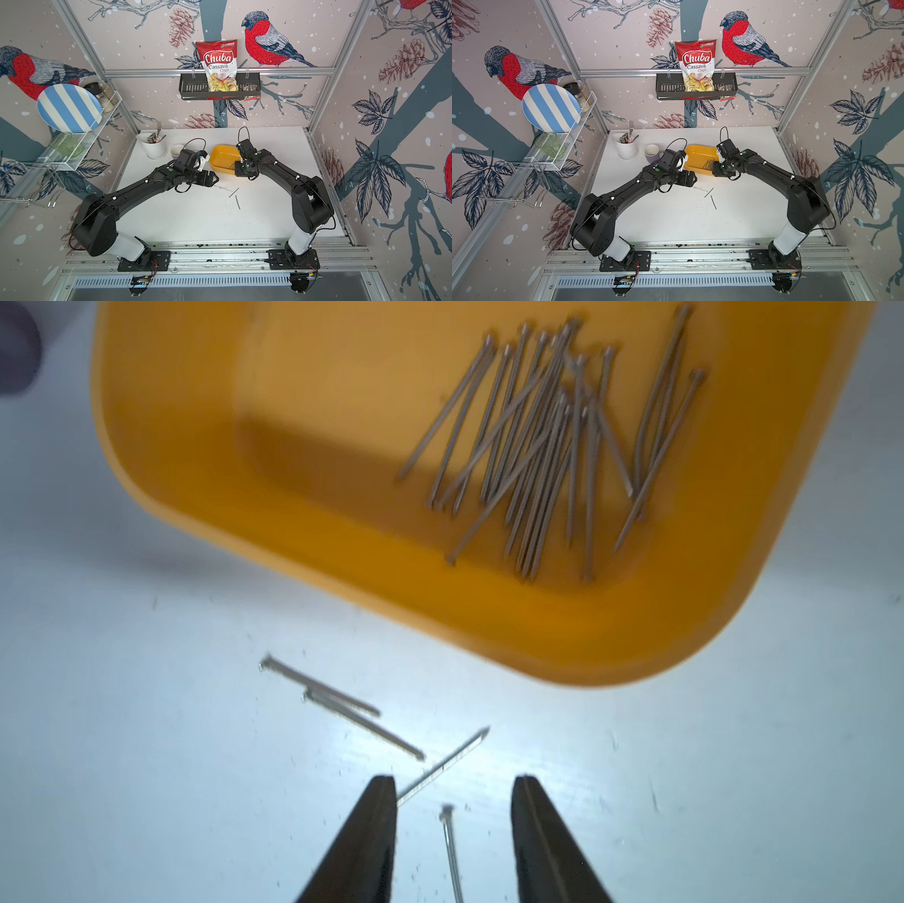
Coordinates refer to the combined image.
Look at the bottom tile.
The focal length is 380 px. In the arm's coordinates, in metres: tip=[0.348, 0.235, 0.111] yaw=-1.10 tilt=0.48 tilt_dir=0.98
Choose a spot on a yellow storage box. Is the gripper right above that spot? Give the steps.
Yellow storage box: at (170, 433)
Going straight down, the gripper lands at: (502, 676)
Gap right in the image ≈ -0.145 m
Gap up in the image ≈ 0.106 m
Image right, in the arm's axes = (cos(yaw), sin(yaw)) = (cos(-1.10), sin(-1.10)) = (0.454, -0.891)
Image up, in the arm's axes = (-sin(yaw), cos(yaw)) = (0.891, 0.454)
Move = gap right × image right + gap up × image up = -0.145 × (0.454, -0.891) + 0.106 × (0.891, 0.454) = (0.029, 0.177) m
Target = tip + move = (0.348, 0.235) + (0.029, 0.177) = (0.377, 0.412) m
Length of the move = √(0.029² + 0.177²) = 0.179 m
Lined up (within 0.02 m)? 0.179 ≥ 0.02, so no
